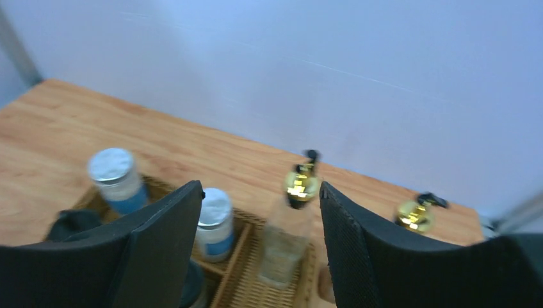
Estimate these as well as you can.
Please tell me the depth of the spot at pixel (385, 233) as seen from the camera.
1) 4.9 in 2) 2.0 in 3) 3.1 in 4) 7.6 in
3

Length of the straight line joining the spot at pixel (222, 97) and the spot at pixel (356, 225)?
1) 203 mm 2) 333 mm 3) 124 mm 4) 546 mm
4

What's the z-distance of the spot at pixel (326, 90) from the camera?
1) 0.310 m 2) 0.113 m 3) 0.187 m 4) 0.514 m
4

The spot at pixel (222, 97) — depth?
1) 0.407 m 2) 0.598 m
2

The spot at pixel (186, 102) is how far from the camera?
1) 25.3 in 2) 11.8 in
1

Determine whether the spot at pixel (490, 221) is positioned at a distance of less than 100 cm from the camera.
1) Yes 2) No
1

